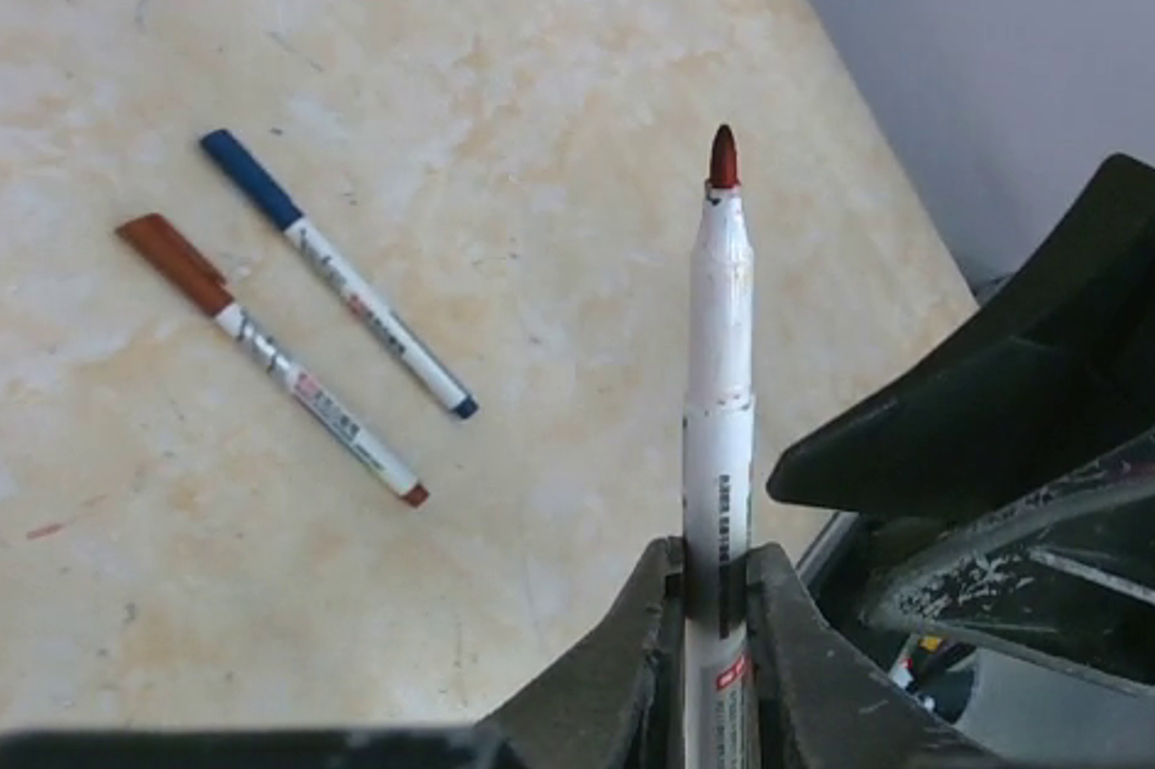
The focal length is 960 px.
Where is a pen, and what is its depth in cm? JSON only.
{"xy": [160, 246], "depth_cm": 32.6}
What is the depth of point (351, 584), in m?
0.355
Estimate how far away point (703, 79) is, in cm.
55.6
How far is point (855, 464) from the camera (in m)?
0.224
